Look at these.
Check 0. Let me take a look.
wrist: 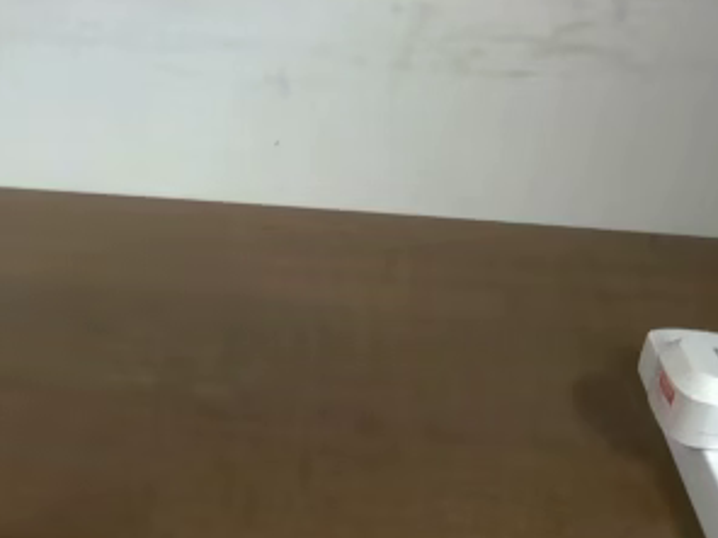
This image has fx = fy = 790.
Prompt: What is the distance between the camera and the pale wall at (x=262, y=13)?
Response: approximately 570 mm

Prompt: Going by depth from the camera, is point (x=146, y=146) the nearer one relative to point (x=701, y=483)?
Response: no

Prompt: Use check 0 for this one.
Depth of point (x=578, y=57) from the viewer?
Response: approximately 581 mm

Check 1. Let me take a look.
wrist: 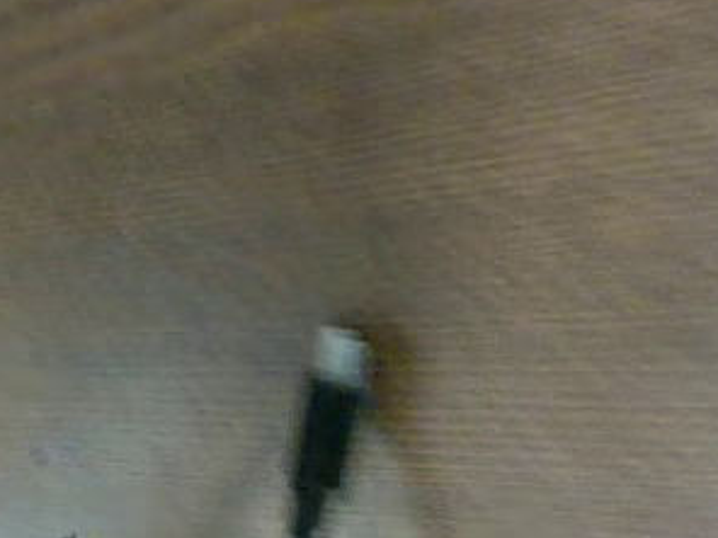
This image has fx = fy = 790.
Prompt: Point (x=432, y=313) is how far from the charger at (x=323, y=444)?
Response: approximately 27 mm

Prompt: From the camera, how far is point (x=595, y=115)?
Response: approximately 110 mm

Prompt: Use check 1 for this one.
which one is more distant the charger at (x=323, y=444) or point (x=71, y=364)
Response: point (x=71, y=364)

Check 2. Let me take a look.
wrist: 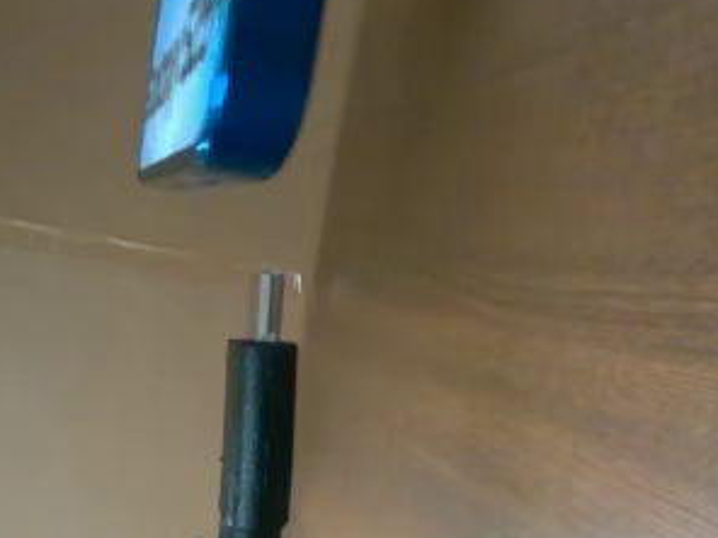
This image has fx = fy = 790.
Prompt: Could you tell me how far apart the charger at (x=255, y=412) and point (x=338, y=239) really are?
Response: approximately 692 mm

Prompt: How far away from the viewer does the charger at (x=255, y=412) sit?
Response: approximately 93 mm

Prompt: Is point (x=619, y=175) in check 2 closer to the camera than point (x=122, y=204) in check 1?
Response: no

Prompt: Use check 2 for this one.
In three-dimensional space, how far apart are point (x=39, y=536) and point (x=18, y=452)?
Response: approximately 90 mm

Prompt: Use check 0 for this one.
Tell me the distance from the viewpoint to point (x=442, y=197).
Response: approximately 629 mm

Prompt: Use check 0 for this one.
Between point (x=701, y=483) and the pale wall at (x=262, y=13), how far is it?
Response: approximately 413 mm

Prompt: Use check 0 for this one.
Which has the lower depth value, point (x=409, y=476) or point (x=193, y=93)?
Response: point (x=409, y=476)

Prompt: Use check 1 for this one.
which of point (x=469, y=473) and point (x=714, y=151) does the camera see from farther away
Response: point (x=469, y=473)

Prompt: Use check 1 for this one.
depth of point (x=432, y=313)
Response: approximately 125 mm

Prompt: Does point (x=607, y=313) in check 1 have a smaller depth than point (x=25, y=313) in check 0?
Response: yes

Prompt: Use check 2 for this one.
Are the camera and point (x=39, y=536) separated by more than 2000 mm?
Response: no

